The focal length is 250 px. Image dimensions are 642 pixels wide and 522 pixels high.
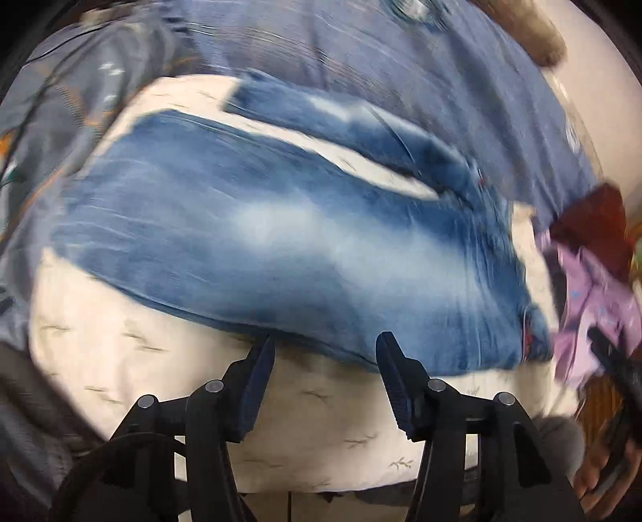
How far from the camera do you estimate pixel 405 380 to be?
80 mm

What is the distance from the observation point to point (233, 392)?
7.1 cm

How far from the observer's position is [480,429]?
5.7 centimetres

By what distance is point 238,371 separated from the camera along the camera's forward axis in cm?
8.1

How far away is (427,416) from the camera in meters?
0.063

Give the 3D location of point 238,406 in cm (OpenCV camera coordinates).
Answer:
(-2.5, 4.2, 6.6)

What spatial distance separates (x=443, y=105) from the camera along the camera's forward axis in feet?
1.215

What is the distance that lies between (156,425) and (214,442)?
0.075 ft

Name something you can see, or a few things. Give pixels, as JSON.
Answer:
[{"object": "blue sheet", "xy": [401, 52]}, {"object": "white cloth", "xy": [120, 361]}]

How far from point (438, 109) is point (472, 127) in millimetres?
86

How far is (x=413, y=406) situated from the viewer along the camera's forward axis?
67 millimetres

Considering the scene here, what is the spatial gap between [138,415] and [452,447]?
0.092m

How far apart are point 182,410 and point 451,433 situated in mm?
82

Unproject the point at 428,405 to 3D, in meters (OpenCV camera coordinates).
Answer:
(0.035, 0.044, 0.067)

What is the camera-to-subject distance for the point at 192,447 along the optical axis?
0.149 feet
